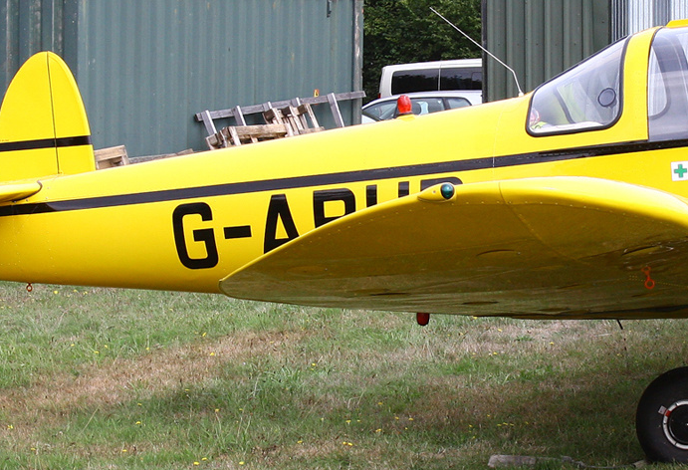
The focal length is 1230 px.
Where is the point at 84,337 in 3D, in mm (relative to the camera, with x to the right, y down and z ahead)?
(-1829, 720, 9039)

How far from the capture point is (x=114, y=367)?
26.6ft

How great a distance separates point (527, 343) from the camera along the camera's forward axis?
838 centimetres

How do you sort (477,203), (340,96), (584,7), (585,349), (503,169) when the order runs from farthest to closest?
1. (340,96)
2. (584,7)
3. (585,349)
4. (503,169)
5. (477,203)

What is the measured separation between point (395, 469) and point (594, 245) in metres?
1.98

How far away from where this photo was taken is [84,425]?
677 cm

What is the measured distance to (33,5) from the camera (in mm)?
16239

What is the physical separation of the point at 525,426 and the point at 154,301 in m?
4.80

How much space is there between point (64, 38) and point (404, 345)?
9.15m

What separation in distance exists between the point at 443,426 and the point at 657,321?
289 cm

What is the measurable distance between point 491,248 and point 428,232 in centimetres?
30

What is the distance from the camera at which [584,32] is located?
54.7ft

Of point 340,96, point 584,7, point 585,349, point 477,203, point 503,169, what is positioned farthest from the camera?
point 340,96

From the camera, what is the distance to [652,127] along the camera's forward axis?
223 inches

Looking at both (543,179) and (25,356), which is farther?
(25,356)

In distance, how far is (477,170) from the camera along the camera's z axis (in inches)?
232

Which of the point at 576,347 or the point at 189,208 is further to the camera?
the point at 576,347

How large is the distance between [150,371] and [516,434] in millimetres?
2712

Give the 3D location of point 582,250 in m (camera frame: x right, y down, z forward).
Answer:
(0.83, 0.05, 4.25)

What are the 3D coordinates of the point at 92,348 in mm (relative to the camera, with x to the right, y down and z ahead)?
(-1700, 766, 8666)

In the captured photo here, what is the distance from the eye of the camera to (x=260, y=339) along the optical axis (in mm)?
8760

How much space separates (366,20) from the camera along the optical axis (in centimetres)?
3334

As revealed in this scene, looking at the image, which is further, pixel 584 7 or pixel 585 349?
pixel 584 7
